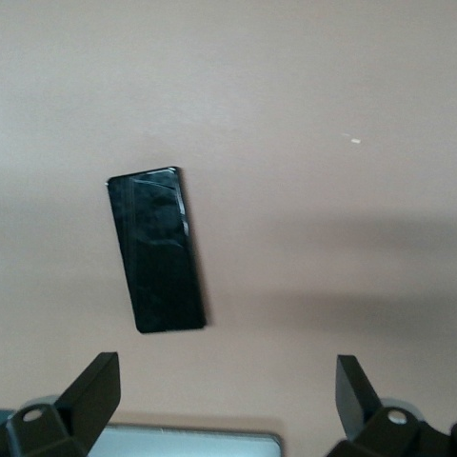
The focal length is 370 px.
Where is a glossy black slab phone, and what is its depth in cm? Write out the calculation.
Pixel: (149, 207)
Opposite edges: (142, 172), (170, 330)
Size in pixels = √((170 − 142)² + (330 − 172)²) = 160 px
Actual size ≈ 15.8 cm
Depth = focal length × actual size ÷ size in pixels = 370 × 15.8 ÷ 160 = 36.5 cm
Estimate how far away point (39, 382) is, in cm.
40.9
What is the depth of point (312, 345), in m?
0.357
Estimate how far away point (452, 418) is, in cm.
35.1
